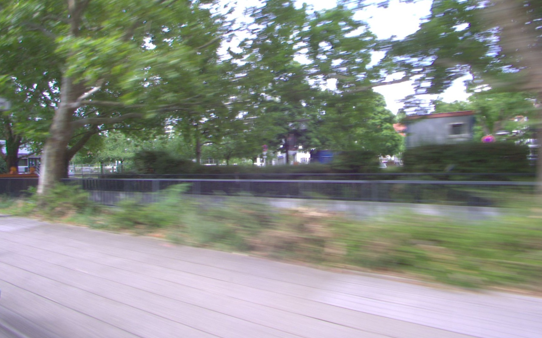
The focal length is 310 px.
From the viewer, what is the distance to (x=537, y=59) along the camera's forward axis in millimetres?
3252

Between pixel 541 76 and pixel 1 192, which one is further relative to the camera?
pixel 1 192

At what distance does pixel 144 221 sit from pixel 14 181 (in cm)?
1107

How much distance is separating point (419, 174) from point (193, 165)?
35.7 ft

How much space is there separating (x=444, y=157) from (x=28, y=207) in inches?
512

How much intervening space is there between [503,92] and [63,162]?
10.8 metres

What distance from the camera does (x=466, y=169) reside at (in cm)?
923

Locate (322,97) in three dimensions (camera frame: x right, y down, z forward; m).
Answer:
(1.84, -2.43, 11.01)

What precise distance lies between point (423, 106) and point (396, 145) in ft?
126

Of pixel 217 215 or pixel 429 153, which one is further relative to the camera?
pixel 429 153

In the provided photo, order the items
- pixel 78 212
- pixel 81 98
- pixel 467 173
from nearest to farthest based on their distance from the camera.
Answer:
1. pixel 78 212
2. pixel 81 98
3. pixel 467 173

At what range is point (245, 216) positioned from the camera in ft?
16.8

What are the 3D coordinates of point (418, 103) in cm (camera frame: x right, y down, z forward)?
(598, -256, 1250)

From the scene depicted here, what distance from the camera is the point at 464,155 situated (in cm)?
917

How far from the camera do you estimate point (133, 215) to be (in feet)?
20.9

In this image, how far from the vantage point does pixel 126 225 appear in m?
6.37

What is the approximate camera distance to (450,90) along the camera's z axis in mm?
13729

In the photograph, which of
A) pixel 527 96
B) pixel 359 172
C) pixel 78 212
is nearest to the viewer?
pixel 527 96

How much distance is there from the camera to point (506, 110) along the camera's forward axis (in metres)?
19.5

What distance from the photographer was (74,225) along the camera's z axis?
718cm

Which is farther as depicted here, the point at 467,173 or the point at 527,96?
the point at 467,173

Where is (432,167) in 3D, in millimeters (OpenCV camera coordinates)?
(5154, -41, 9896)

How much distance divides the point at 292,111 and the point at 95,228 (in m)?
22.3
